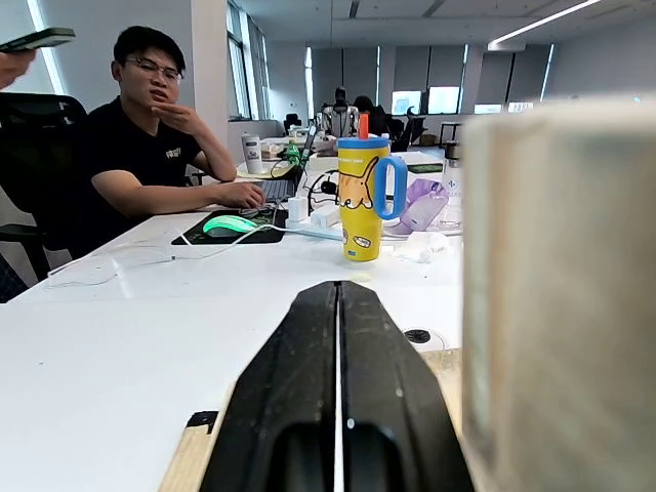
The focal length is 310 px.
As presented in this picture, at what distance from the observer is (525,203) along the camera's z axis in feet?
0.251

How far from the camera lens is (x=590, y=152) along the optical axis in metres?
0.065

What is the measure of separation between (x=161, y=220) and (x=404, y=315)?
722 mm

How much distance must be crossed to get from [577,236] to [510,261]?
1.6cm

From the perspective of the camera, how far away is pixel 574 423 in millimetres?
72

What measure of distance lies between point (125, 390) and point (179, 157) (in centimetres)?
111.6

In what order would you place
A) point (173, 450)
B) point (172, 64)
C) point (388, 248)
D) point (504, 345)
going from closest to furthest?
1. point (504, 345)
2. point (173, 450)
3. point (388, 248)
4. point (172, 64)

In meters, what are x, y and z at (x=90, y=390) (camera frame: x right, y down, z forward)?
(-0.236, 0.118, 0.301)

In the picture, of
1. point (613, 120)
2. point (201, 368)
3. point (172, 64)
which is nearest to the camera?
point (613, 120)

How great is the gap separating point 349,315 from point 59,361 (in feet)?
1.350

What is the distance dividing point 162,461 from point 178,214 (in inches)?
30.53

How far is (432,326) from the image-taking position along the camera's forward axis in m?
0.381

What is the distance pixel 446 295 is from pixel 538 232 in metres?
0.389

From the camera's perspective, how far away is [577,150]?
6.6 centimetres

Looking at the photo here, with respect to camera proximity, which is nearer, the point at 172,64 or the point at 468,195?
the point at 468,195

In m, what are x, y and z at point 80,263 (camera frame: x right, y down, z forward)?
(-0.472, -0.008, 0.578)

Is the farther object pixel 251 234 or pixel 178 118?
pixel 178 118

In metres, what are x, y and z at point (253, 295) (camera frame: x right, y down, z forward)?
(-0.119, 0.041, 0.459)

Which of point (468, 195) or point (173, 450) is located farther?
point (173, 450)

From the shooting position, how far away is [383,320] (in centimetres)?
7.6

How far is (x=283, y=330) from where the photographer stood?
0.232 feet

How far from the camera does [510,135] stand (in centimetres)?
7.6

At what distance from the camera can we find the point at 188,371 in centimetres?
32.2
